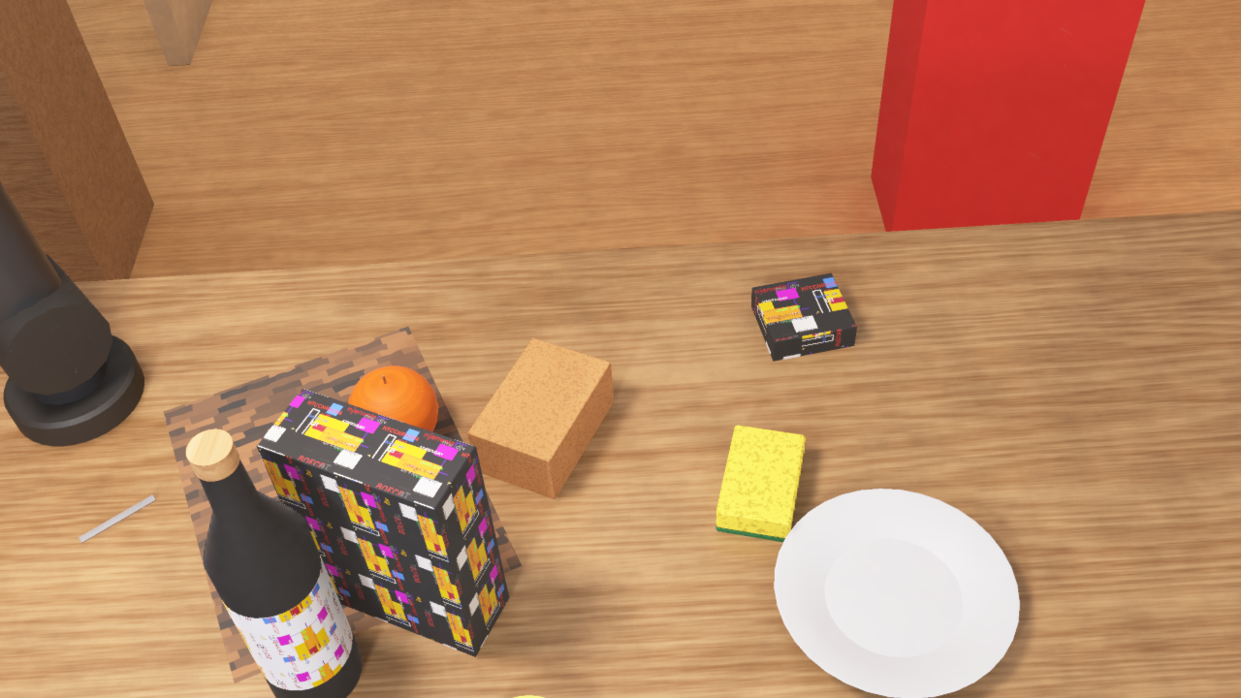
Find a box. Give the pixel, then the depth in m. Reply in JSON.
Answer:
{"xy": [803, 317], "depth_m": 1.224}

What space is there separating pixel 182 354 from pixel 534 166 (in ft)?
5.50

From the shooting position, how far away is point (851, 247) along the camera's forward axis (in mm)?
1331

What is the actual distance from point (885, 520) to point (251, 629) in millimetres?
538

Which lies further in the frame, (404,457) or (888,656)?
(888,656)

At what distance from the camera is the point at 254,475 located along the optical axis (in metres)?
1.16

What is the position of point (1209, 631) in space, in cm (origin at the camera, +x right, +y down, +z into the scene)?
(48.1, 23.1, 100.3)

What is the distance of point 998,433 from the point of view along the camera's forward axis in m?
1.15

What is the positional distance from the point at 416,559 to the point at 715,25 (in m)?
2.54

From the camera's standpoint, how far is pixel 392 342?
4.161 ft

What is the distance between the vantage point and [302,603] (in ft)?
2.92

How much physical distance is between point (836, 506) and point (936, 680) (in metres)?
0.18

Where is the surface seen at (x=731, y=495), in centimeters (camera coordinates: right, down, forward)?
(9.8, 12.9, 108.0)

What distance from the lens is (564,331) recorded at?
1.27 meters

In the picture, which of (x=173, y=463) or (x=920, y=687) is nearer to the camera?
(x=920, y=687)

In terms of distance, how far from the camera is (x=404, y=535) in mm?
912

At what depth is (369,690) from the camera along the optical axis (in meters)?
1.00

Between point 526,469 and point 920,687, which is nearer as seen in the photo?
point 920,687
